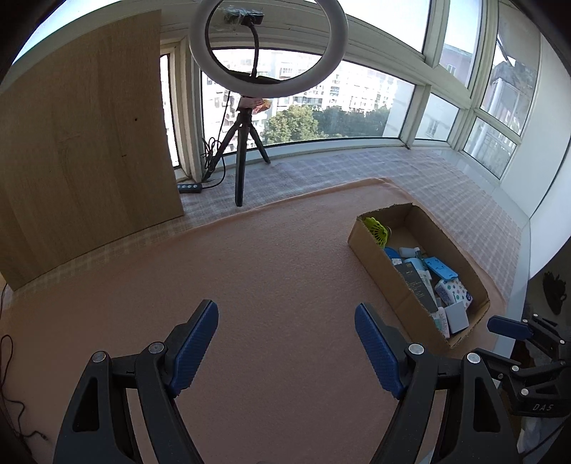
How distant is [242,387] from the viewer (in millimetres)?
212

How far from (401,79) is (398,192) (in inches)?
22.11

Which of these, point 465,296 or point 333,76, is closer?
point 465,296

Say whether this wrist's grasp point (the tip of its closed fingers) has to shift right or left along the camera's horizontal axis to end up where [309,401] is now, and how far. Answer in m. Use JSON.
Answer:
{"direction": "right", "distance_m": 0.028}

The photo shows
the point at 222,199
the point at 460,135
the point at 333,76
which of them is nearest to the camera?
the point at 222,199

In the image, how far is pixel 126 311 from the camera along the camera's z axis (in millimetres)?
248

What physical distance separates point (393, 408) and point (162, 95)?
0.584 metres

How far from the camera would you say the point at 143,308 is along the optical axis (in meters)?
0.258

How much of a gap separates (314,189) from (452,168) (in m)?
0.869

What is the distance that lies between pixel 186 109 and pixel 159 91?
121 mm

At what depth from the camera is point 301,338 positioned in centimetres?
26.4

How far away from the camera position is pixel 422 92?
0.668 m

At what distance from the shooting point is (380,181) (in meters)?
0.557

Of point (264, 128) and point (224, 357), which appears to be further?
point (264, 128)

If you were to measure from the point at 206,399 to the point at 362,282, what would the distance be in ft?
0.926

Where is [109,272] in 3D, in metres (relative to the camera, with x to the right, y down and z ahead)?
(-0.304, 0.054, 0.283)

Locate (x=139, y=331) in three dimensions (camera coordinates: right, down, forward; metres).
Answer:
(-0.202, 0.124, 0.234)

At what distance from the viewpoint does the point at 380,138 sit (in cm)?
82.8

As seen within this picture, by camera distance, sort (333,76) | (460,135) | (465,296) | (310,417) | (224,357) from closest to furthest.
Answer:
(310,417) → (224,357) → (465,296) → (333,76) → (460,135)

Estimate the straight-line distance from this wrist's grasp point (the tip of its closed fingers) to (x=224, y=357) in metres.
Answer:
0.168

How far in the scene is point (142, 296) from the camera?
27.0 centimetres

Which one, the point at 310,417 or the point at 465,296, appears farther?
the point at 465,296

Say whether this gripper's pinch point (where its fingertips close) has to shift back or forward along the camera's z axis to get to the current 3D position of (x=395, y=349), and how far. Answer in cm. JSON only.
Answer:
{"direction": "back", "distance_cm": 6.1}

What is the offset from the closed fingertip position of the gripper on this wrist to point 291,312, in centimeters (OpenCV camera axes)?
(0.7, 6.2, 15.8)

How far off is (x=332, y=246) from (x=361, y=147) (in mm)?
543

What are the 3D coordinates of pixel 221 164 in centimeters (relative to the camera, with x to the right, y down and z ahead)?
(-17.0, -20.3, 53.1)

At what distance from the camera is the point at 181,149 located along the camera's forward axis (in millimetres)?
448
